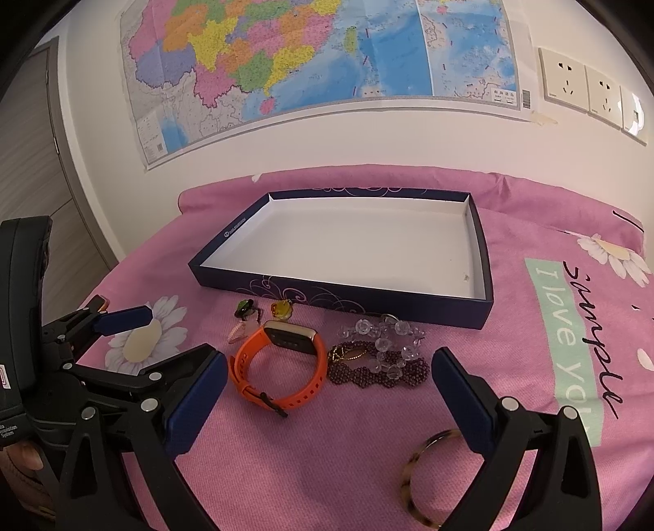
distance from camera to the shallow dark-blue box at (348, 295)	18.9 cm
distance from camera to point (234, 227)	31.7 cm
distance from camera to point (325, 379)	16.1 cm
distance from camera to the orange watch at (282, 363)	17.6 cm
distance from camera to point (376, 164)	36.6 cm
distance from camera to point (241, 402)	15.5 cm
